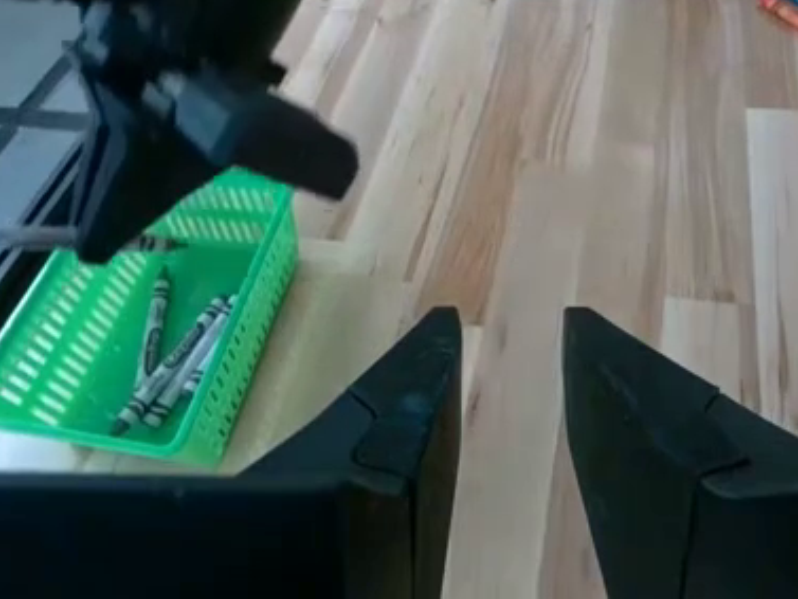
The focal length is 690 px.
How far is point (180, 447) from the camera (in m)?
0.276
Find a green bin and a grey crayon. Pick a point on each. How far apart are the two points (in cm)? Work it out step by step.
Green bin: at (49, 386), depth ≈ 33.4 cm
Grey crayon: at (166, 369), depth ≈ 34.5 cm
Offset in the image plane ≈ 5.3 cm
Depth offset = 34.5 − 33.4 = 1.1 cm
Straight-line distance = √(offset in the image plane² + depth offset²) = √(5.3² + 1.1²) = 5.4 cm
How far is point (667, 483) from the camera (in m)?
0.065
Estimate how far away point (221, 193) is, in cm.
37.4
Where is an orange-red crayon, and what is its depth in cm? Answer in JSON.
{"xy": [773, 5], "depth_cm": 47.5}
